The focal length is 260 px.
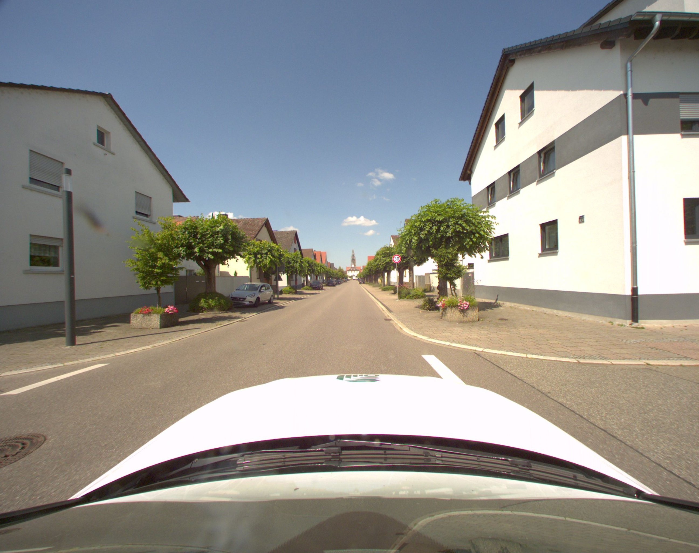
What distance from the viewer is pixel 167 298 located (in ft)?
49.4

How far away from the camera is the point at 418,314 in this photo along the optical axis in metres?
11.3

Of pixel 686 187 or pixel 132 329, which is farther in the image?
pixel 132 329

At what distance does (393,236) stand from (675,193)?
1744 inches

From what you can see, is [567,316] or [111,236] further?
[111,236]

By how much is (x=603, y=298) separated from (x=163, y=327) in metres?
14.2

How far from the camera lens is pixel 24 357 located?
6025 mm

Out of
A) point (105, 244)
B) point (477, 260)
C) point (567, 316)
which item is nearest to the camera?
point (567, 316)

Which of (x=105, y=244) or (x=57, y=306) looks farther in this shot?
(x=105, y=244)

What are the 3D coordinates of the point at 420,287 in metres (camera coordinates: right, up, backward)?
(7.12, -1.29, -27.97)

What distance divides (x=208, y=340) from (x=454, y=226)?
29.1 ft

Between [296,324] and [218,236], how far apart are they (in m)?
6.26

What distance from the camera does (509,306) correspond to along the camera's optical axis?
12162mm

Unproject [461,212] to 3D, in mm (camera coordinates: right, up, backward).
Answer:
(3764, 2166, -9170)

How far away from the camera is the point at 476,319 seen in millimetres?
9016

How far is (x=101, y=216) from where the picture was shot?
11248mm

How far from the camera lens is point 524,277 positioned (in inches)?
448

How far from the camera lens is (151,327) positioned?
904cm

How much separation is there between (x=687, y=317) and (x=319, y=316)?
11.4m

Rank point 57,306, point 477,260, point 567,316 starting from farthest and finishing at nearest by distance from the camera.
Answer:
1. point 477,260
2. point 57,306
3. point 567,316

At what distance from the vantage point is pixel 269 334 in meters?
7.87

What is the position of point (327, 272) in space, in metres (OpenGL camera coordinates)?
(-6.40, 0.62, -62.38)

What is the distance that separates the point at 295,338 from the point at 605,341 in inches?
286
